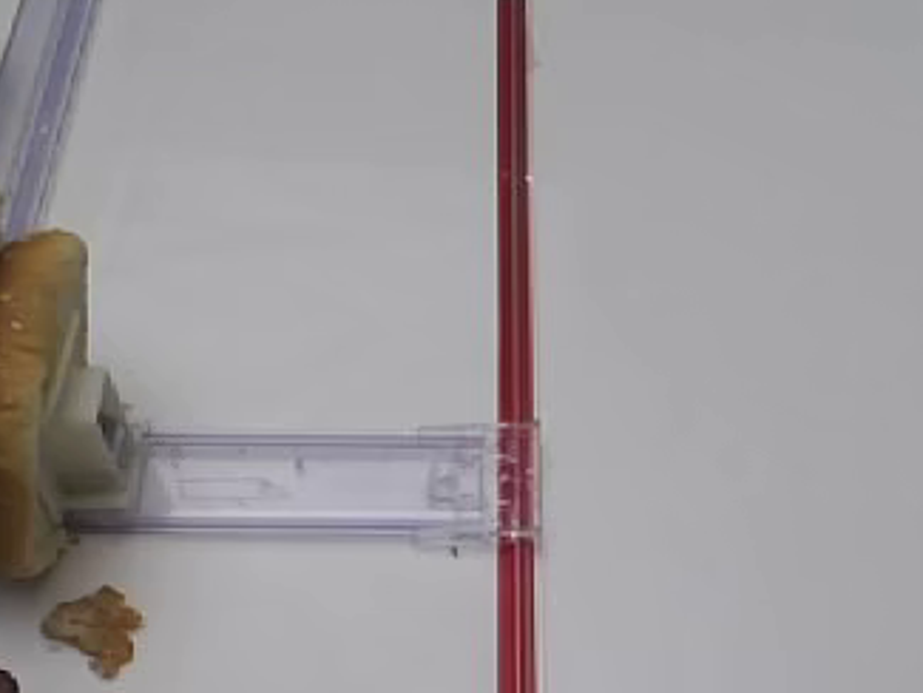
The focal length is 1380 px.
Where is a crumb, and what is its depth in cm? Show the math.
Position in the image: (89, 631)
Edge pixels: (69, 600), (131, 662)
Apparent span = sqrt((131 - 69)**2 + (662 - 600)**2) = 88 px
Real span ~ 2.4 cm
Depth = focal length * real span / apparent span = 1380 * 2.4 / 88 = 37.6 cm
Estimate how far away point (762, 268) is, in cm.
42.7
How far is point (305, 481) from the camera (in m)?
0.384
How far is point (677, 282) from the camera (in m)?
0.424
